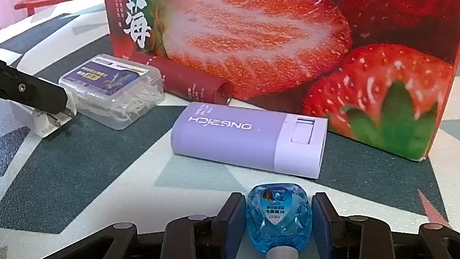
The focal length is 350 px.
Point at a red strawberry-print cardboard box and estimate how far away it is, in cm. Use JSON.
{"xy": [341, 20], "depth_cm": 18.1}
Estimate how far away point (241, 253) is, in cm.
14.1
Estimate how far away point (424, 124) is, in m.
0.187
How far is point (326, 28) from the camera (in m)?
0.189
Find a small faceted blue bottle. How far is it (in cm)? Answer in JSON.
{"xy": [277, 209], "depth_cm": 13.8}
